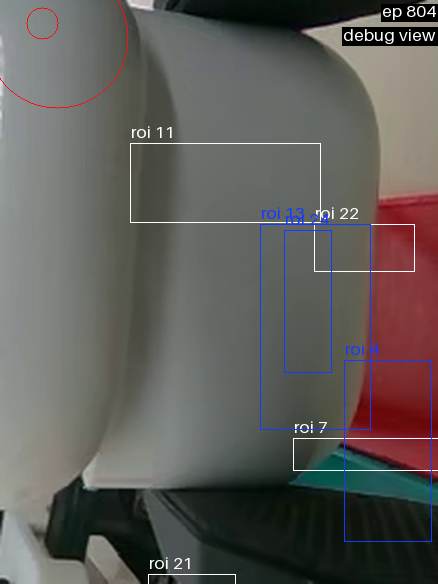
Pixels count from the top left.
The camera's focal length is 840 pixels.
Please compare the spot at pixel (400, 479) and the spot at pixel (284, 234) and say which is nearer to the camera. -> The spot at pixel (284, 234), I think.
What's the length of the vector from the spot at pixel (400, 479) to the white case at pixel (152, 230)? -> My estimate is 17.8 cm.
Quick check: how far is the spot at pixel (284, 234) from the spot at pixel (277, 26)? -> They're about 2.4 cm apart.
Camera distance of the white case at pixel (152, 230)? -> That's 8.3 cm.
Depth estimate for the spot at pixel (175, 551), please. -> The spot at pixel (175, 551) sits about 8.9 cm away.
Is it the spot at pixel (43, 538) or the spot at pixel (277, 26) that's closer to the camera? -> The spot at pixel (277, 26), I think.
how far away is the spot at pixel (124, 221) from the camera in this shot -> Roughly 7.8 cm from the viewpoint.
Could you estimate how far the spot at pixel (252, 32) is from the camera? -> About 9.0 cm.
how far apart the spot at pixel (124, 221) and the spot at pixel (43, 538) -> Looks like 13.9 cm.
